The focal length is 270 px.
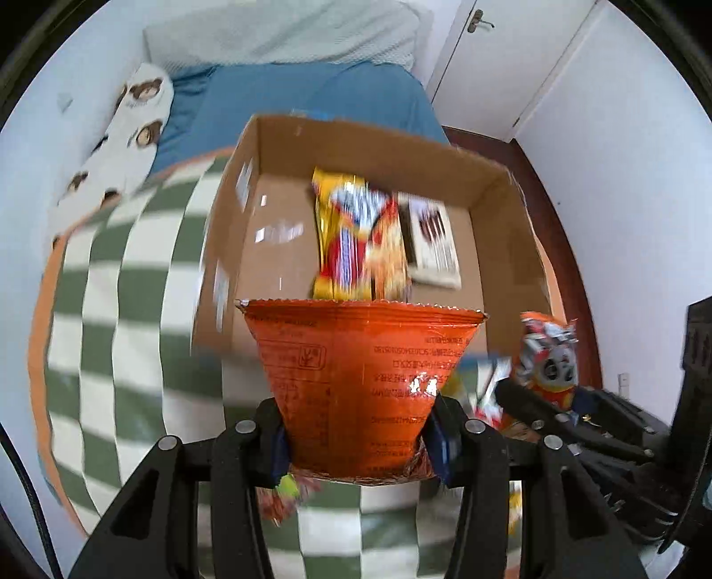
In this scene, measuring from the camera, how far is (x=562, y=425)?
0.096 meters

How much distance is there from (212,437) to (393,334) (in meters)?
0.274

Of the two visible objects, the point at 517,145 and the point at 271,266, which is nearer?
the point at 271,266

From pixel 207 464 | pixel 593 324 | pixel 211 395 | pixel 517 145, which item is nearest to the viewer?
pixel 207 464

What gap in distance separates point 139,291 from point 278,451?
11.66 inches

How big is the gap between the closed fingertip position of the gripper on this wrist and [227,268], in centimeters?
17.6

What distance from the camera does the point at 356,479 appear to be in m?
0.079

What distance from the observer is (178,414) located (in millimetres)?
231

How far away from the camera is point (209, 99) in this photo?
82.1 centimetres

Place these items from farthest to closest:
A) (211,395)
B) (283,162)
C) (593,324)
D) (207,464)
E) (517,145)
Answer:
(517,145), (593,324), (283,162), (211,395), (207,464)

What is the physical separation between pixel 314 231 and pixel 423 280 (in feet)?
0.470

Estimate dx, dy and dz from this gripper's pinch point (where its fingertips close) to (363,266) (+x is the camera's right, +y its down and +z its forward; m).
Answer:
(0.003, -0.072, 0.155)

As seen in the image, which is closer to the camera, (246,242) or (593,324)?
(246,242)

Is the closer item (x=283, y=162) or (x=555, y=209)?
(x=283, y=162)

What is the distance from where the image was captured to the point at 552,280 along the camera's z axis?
15.63 inches

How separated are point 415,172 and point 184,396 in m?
0.386

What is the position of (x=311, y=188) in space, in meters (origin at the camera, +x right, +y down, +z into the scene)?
(-0.065, -0.147, 0.330)

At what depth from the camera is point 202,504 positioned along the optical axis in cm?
21.0

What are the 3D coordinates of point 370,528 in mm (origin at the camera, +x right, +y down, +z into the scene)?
(13, 290, 260)

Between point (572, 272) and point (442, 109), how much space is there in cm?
145.5

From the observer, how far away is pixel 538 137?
1476mm

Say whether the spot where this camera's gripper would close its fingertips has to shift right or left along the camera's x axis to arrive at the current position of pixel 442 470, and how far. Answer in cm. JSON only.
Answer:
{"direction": "right", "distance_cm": 2.5}

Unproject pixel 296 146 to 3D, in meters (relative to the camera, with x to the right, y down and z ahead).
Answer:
(-0.076, -0.181, 0.276)

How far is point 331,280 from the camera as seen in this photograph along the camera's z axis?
0.276m

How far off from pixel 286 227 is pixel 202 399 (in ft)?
0.720

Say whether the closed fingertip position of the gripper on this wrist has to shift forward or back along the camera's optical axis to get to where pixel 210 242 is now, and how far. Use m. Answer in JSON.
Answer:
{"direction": "forward", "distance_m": 0.054}

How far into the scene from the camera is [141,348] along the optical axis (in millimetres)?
233
